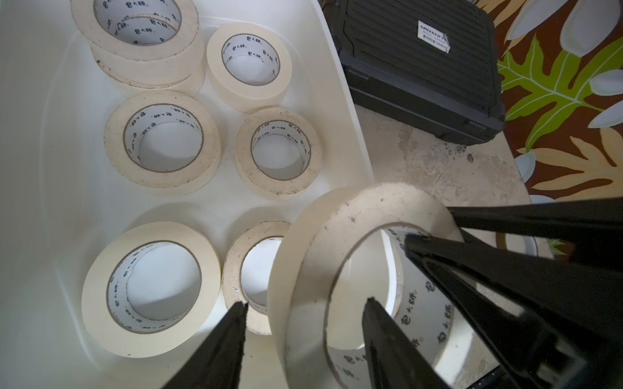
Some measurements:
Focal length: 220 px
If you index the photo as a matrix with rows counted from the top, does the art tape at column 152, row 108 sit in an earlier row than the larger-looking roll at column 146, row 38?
no
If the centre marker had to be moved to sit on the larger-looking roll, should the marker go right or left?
left
